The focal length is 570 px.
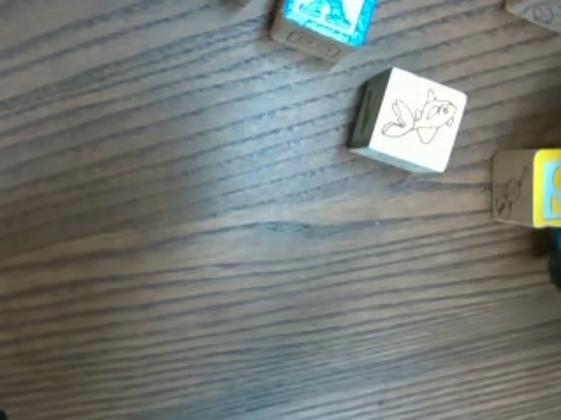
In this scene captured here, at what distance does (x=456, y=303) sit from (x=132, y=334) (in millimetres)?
137

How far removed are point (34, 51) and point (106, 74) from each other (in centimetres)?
2.6

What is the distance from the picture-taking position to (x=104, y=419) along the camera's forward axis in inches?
8.88

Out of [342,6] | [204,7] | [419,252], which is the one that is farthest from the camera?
[419,252]

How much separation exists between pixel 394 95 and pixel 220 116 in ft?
0.220

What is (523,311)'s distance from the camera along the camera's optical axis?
0.251 meters

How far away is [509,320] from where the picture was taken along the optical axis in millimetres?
250

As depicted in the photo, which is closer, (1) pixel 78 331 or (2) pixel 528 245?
(1) pixel 78 331

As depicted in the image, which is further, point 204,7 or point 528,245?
point 528,245

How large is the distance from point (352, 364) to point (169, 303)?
81 millimetres

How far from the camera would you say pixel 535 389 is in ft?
0.835

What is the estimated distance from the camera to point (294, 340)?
0.771 feet

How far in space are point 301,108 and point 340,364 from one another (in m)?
0.108

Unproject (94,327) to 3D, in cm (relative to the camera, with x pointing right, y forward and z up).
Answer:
(-7.2, 22.2, -4.6)

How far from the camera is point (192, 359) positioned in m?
0.229

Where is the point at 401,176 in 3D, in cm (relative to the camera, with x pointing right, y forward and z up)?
(5.1, 23.7, 1.4)

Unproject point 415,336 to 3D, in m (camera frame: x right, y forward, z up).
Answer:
(0.059, 0.244, -0.055)

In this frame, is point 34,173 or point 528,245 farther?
point 528,245

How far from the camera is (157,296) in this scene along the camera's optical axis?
0.225m

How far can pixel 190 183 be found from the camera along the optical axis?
0.224 metres

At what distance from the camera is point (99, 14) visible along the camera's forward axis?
21.5 cm

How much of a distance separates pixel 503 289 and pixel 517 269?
0.035 feet

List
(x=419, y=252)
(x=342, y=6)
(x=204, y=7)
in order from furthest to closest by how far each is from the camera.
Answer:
1. (x=419, y=252)
2. (x=204, y=7)
3. (x=342, y=6)
